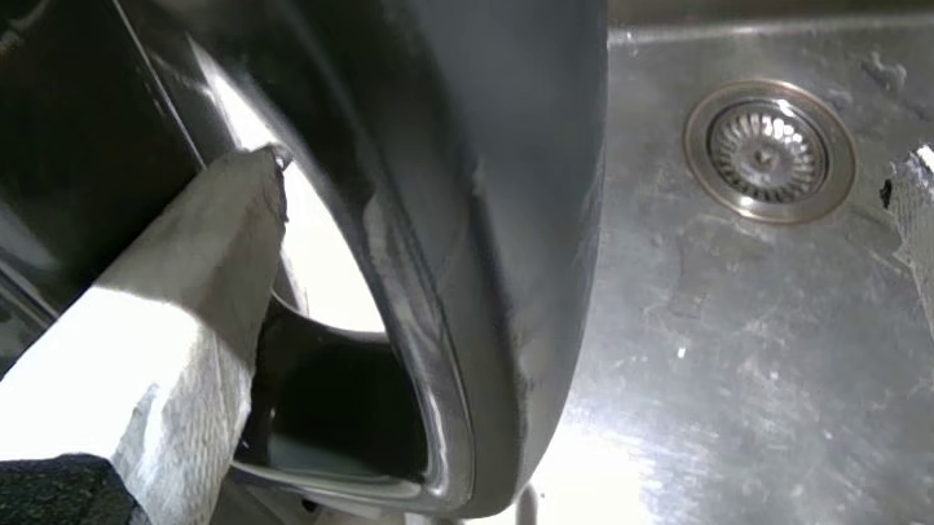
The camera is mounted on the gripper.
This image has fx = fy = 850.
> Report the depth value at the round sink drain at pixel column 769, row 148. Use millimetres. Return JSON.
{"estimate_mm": 575}
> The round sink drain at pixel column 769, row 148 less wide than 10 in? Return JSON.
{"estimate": true}
